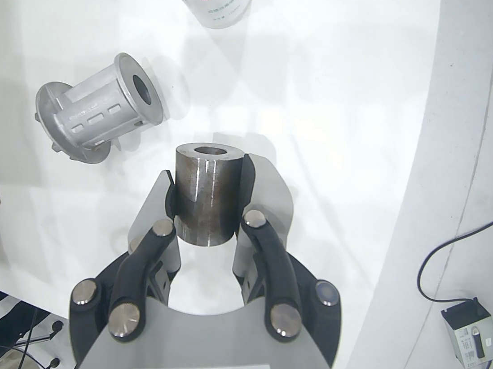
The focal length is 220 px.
Query: What's the overall length of the cylinder near column 209, row 169? Use cm. Roughly is fine. Don't use digits.
Result: six centimetres
Query: Work out whether the grey flanged spool near column 83, row 117 or the cylinder near column 209, row 169 is the more distant one.
Result: the grey flanged spool
Query: For a 8 centimetres opening, is the cylinder near column 209, row 169 narrow enough? Yes or no?
Result: yes
